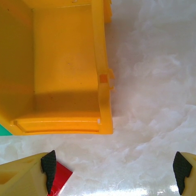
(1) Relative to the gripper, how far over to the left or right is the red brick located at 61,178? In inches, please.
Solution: left 2.6
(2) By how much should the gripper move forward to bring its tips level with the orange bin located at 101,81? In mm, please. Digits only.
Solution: 60
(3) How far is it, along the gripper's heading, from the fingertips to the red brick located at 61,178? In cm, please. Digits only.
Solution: 7.2
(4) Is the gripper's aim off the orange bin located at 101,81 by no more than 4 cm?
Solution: yes
